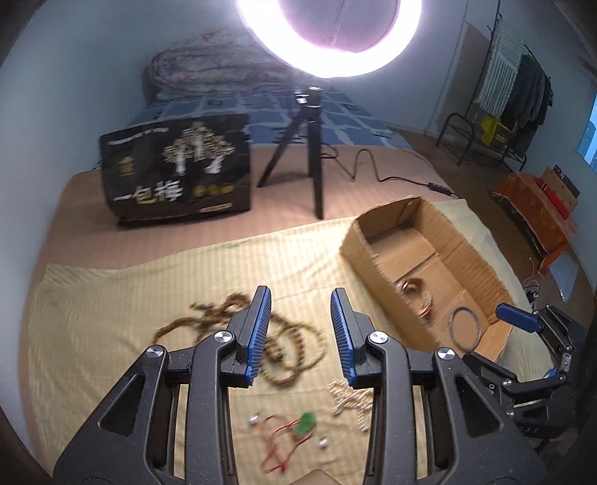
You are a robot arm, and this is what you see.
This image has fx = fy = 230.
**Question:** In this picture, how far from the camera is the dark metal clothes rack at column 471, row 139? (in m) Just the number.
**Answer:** 1.281

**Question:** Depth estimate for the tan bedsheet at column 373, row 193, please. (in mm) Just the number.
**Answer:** 433

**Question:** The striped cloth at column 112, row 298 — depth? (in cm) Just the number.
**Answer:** 21.5

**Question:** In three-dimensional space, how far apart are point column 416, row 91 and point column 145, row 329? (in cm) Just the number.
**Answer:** 215.6

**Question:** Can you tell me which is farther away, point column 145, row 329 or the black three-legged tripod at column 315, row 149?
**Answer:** black three-legged tripod at column 315, row 149

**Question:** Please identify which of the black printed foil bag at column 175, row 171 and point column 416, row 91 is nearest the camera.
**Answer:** black printed foil bag at column 175, row 171

